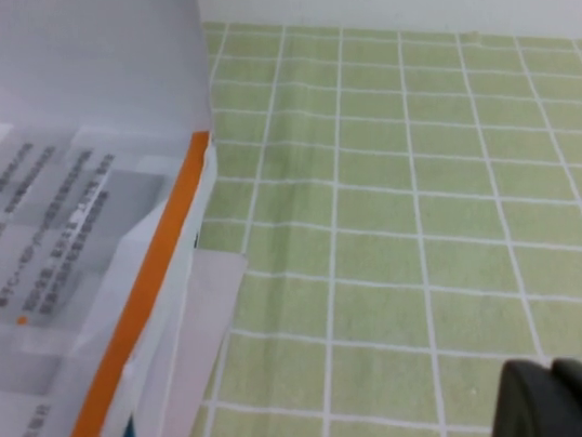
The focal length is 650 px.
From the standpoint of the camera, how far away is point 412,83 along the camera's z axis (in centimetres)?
48.8

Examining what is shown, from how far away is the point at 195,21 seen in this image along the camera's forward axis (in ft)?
0.68

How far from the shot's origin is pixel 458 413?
0.932 ft

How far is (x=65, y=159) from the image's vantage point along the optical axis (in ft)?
0.76

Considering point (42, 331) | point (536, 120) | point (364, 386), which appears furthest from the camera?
point (536, 120)

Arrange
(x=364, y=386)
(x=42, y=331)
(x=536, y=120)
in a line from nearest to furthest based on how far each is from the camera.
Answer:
(x=42, y=331), (x=364, y=386), (x=536, y=120)

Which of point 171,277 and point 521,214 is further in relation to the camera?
point 521,214

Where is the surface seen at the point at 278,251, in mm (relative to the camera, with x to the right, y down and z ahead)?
(-7, 18, 350)

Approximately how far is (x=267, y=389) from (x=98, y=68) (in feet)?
0.50

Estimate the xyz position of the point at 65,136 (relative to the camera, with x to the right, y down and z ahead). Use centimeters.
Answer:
(-8.3, -3.0, 24.1)

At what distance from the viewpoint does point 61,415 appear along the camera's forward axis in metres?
0.16

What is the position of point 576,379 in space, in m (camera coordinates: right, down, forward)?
(0.045, 0.025, 0.104)

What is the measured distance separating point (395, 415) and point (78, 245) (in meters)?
0.16

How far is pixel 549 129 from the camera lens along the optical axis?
0.45m

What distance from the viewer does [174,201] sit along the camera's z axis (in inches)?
8.57

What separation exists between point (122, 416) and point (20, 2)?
0.443ft

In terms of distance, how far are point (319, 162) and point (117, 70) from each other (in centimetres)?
20.0

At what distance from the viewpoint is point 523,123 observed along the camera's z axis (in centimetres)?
45.5

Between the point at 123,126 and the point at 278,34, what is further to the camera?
the point at 278,34

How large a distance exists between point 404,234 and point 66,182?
201mm

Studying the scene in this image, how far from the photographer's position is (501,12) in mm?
544

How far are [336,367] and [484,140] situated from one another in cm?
21.4
